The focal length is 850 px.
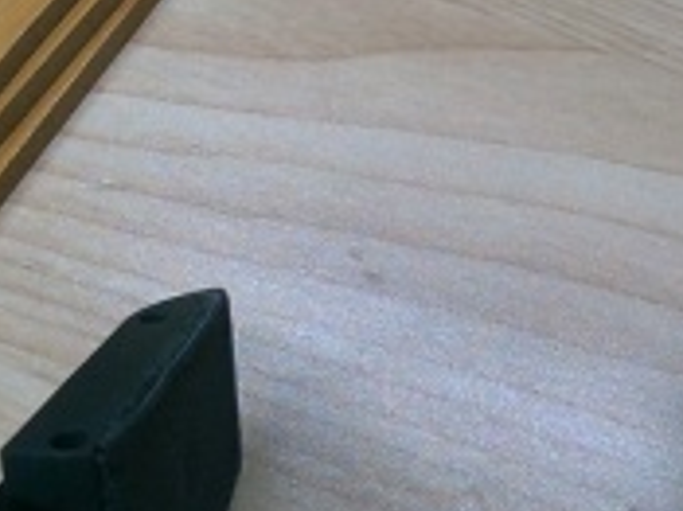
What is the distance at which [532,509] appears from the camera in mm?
100

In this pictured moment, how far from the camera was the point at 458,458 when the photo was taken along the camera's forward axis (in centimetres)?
10.4

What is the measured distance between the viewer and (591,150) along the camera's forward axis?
0.424ft

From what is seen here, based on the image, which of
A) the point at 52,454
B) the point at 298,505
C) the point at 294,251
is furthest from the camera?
the point at 294,251

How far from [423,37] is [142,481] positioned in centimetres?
9.7

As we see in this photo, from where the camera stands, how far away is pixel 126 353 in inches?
3.19

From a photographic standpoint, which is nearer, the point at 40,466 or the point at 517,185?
the point at 40,466

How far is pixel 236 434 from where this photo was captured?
0.10 meters

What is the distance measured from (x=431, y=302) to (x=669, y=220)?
0.124 feet

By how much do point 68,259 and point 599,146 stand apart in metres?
0.08

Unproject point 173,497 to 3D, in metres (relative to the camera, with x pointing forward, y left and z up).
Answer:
(0.076, 0.015, -0.022)

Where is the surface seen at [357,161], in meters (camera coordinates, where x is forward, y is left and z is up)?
(0.131, -0.003, 0.014)

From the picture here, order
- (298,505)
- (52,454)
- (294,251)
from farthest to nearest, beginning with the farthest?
(294,251) → (298,505) → (52,454)

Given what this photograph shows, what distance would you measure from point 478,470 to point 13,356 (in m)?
0.06

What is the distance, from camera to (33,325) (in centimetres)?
12.0

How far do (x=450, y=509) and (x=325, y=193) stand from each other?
0.05 metres

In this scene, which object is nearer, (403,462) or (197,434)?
(197,434)

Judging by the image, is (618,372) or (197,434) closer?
(197,434)

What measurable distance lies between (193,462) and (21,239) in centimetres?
6.1

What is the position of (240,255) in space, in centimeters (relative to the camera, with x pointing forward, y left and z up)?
(12.3, 1.4, 0.0)

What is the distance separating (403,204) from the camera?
0.13 m

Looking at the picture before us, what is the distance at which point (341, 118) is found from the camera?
5.35 inches

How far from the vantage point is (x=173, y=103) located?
140mm
